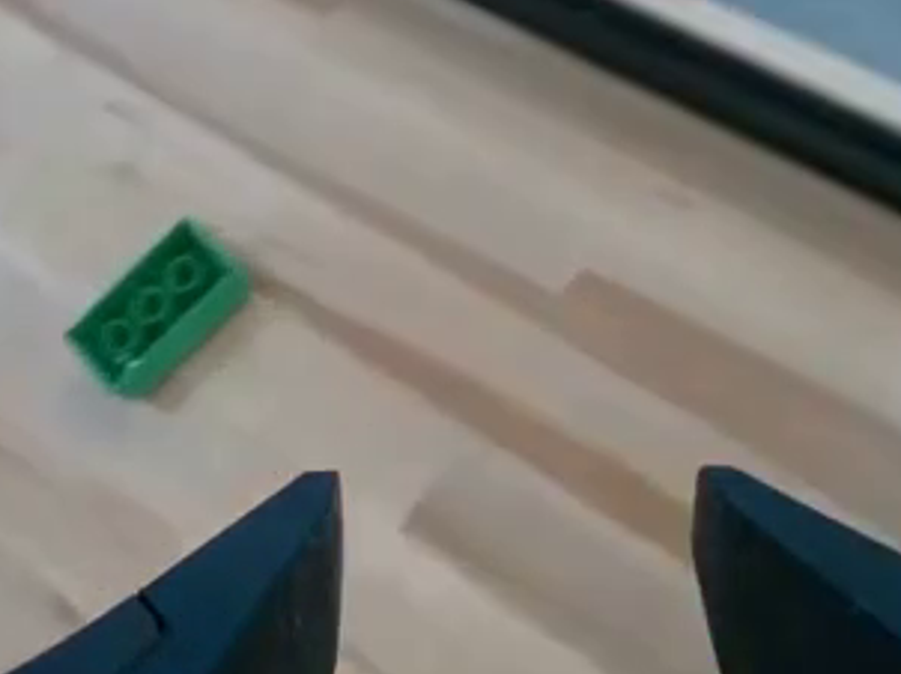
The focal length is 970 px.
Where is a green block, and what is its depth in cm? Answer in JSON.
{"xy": [177, 293], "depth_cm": 36.3}
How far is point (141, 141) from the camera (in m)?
0.40
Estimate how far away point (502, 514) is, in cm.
33.5
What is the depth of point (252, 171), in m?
0.39
